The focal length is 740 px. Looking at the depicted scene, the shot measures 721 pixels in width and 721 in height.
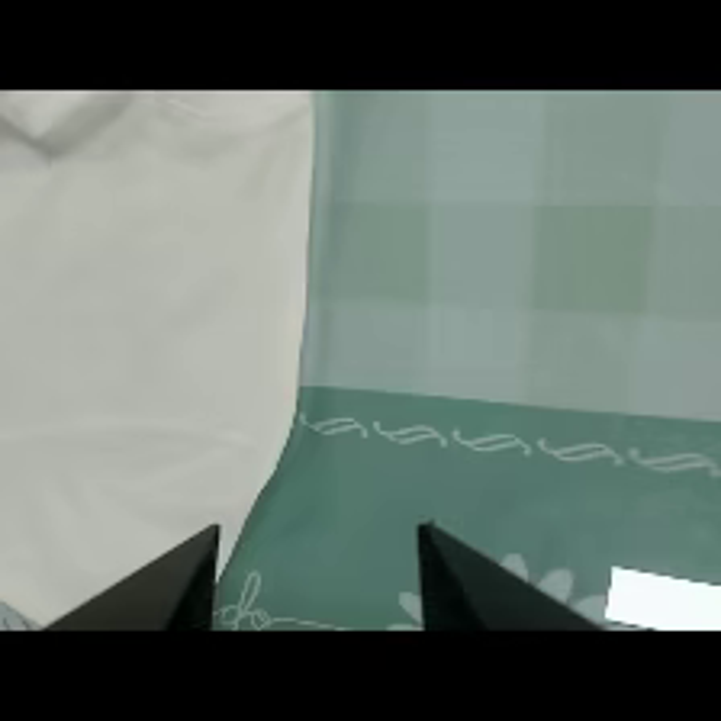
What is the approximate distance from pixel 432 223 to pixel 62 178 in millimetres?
169

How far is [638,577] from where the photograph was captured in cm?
32.7

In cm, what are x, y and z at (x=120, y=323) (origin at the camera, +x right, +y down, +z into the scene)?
(-9.3, -3.8, 35.8)

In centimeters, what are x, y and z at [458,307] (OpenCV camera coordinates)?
(6.0, -3.9, 30.4)

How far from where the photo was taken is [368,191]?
296 mm

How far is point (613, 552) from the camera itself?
0.326 metres

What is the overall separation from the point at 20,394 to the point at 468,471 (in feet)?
0.776

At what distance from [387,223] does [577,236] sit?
0.240 feet

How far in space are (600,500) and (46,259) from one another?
0.278m

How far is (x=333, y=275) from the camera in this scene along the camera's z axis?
12.39 inches

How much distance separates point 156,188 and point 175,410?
10.8 centimetres

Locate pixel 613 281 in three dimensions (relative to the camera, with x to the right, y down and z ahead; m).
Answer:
(0.114, -0.046, 0.282)

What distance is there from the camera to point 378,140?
0.942 ft

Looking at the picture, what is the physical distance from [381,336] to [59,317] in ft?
0.535

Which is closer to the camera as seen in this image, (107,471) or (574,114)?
(574,114)

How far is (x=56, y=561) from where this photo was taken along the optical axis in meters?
0.419

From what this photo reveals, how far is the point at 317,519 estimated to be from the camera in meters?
0.369

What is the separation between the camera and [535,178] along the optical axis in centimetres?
27.6

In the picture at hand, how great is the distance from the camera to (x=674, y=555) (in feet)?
1.045
